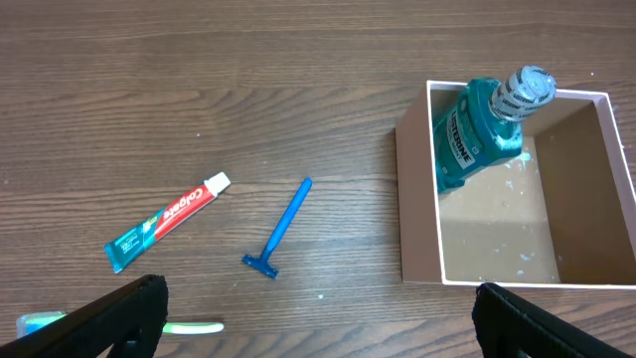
Q: From the spot where the gripper fingertips meet, where is the slim blue plastic handle? I want three numbers in inches, along the camera axes x right, y down, z forward.
A: (-0.7, -0.9, 10.5)
Q: Output the position of the toothpaste tube minus the position of the fingertips, along camera axes x right, y down, z forward, in inches.
A: (-7.8, 1.4, 9.4)
